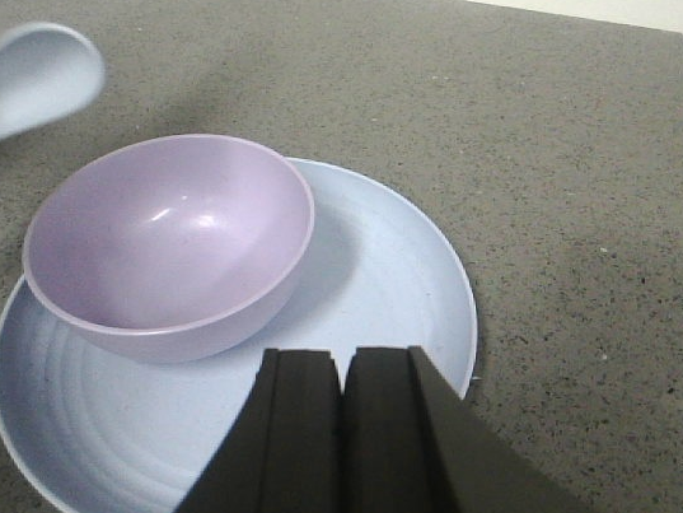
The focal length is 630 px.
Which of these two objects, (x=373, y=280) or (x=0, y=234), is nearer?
(x=373, y=280)

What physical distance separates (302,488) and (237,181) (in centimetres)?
28.4

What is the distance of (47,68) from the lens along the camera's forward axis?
27.2 centimetres

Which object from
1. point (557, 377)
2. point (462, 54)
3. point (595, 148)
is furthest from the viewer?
point (462, 54)

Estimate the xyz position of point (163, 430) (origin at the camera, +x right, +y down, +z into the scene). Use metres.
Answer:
(-0.079, 0.077, 0.284)

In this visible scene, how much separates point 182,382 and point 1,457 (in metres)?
0.080

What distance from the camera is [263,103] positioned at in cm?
46.9

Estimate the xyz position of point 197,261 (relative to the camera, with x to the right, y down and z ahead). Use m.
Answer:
(-0.078, 0.003, 0.343)

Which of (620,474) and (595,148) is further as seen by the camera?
(595,148)

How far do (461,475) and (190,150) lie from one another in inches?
11.68

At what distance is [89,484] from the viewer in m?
0.260

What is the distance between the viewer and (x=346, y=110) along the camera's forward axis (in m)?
0.464

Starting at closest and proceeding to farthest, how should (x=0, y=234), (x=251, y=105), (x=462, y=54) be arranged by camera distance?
(x=0, y=234)
(x=251, y=105)
(x=462, y=54)

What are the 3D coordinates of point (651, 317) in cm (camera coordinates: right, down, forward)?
(16.3, 3.2, 33.5)

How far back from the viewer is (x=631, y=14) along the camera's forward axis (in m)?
0.547

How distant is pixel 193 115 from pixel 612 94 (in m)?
0.315

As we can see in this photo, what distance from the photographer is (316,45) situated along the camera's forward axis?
1.741ft

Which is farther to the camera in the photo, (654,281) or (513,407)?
(654,281)

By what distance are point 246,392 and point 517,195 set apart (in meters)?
0.212

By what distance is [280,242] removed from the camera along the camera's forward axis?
33.5cm

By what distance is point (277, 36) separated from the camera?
541 millimetres

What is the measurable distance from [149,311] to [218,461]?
0.255 metres

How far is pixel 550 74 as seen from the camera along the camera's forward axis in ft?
1.633
